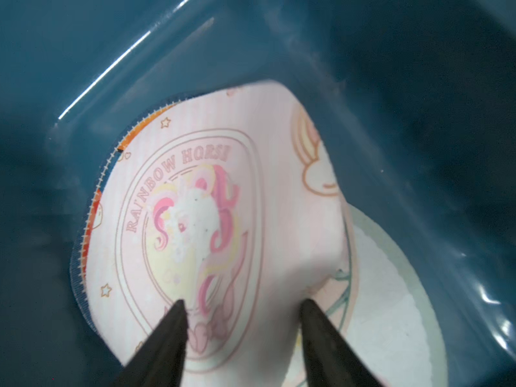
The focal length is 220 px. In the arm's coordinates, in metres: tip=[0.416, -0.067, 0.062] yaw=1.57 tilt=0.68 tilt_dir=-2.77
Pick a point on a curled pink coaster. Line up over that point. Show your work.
Curled pink coaster: pixel (216, 221)
Where the gripper would land: (249, 310)
Gap right in the image ~ -0.022 m
Gap up in the image ~ 0.039 m
Image right, in the arm's axes = (cos(yaw), sin(yaw)) = (cos(1.57), sin(1.57)) = (0.001, 1.000)
Image up, in the arm's axes = (-sin(yaw), cos(yaw)) = (-1.000, 0.001)
Move = gap right * image right + gap up * image up = -0.022 * (0.001, 1.000) + 0.039 * (-1.000, 0.001) = (-0.039, -0.022) m
Target = tip + move = (0.416, -0.067) + (-0.039, -0.022) = (0.377, -0.089) m
Distance to move = sqrt((-0.039)**2 + (-0.022)**2) = 0.045 m
Lined up to begin with (within 0.02 m)? 0.045 >= 0.02, so no
